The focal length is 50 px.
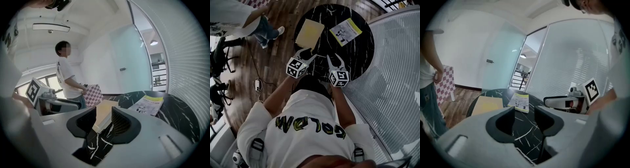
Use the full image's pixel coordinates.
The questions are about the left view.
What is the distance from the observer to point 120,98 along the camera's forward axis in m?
0.53

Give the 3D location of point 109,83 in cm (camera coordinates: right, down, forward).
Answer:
(18.9, 3.4, 193.1)

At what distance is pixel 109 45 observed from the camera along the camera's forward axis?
1469 millimetres

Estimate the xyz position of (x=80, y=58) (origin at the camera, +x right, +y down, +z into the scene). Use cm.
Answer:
(-143.5, -141.9, 252.9)

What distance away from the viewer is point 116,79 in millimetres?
1714

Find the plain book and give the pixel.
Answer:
[106,110]

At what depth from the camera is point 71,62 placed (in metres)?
2.13

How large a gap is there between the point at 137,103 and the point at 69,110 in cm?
44.8

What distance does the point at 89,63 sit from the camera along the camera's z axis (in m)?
2.21

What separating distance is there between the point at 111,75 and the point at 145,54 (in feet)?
4.21

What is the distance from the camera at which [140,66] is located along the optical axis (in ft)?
3.92

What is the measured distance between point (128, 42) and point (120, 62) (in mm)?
685

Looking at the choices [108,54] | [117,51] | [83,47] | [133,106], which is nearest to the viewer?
[133,106]

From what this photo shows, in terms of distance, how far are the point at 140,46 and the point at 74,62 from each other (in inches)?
113.51

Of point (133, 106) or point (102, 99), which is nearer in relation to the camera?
point (133, 106)

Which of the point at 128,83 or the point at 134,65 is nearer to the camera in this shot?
the point at 134,65

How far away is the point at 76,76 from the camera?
8.448 feet

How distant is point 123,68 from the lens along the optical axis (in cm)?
142.9
